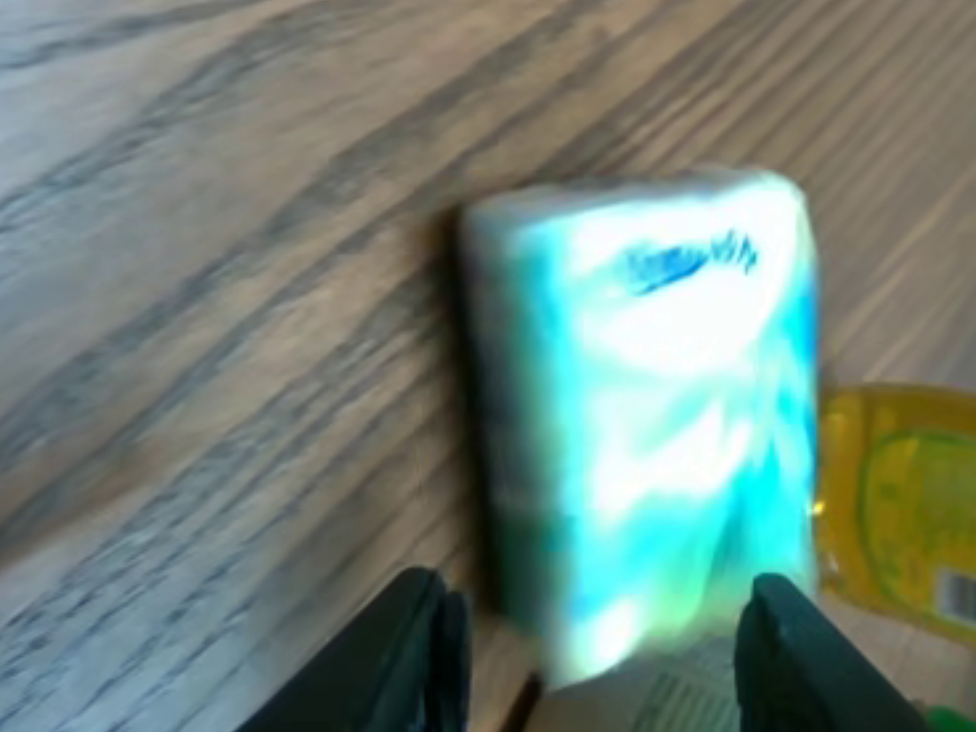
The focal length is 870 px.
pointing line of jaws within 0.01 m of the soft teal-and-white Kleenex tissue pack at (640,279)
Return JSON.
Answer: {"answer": false}
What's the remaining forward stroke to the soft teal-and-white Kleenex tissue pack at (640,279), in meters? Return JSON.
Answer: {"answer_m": 0.046}
